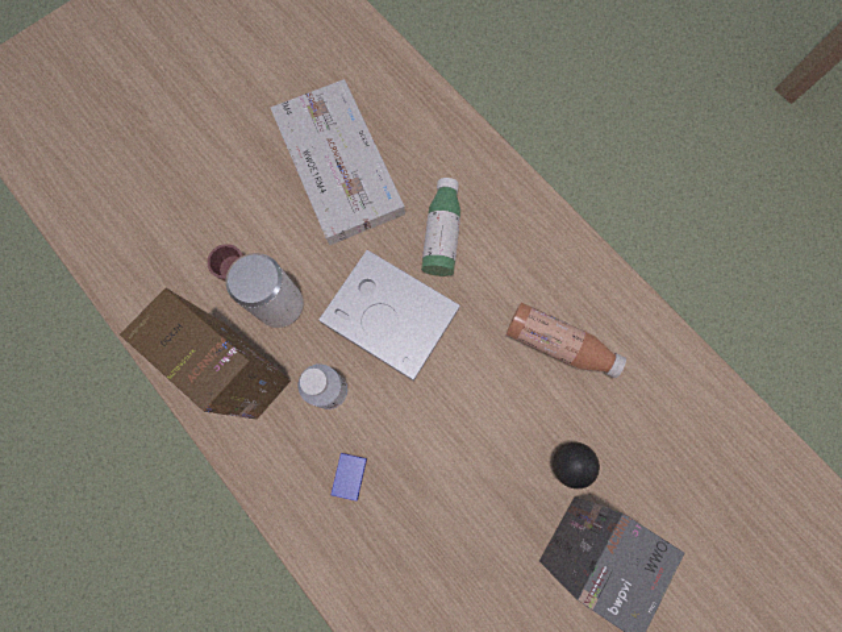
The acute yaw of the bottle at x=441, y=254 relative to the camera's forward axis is 7°.
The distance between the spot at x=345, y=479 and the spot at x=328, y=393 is 0.126 m.
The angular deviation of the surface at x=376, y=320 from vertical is 90°.
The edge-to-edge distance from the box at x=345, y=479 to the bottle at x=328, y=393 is 0.058 m.
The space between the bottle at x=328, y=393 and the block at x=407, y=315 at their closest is 0.045 m.
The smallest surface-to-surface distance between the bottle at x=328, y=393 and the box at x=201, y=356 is 0.028 m.
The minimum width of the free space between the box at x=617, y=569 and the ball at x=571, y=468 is 0.011 m.
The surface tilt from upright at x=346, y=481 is 90°.
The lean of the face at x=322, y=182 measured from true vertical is 90°.
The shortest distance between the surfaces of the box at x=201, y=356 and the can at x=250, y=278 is 0.034 m.
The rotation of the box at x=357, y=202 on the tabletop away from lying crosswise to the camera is 66°.
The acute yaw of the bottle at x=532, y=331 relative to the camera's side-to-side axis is 26°.
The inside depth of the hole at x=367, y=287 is 0.014 m.
